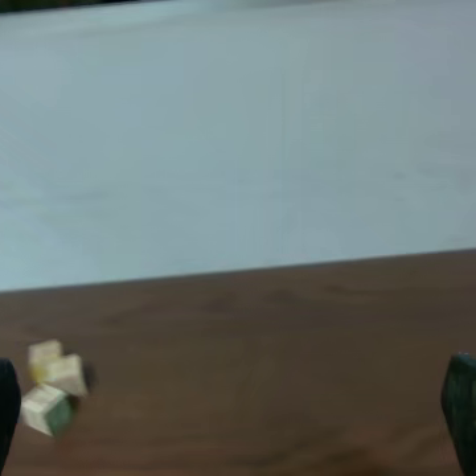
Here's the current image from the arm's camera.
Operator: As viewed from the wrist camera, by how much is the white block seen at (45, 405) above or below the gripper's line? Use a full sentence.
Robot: On the wrist cam picture, the white block seen at (45, 405) is away from where the fingers aim, vertically, by 23.3 cm down.
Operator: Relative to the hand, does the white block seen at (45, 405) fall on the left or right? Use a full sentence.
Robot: Horizontally, the white block seen at (45, 405) is offset from the gripper to the left.
